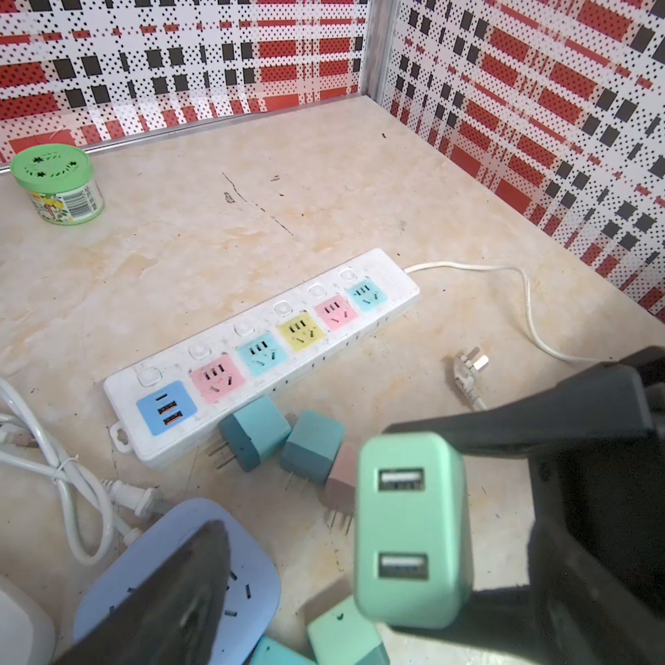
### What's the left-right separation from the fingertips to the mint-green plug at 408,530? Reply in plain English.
Estimate: 8 mm to the right.

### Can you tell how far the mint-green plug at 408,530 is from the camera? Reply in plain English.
It's about 90 mm away.

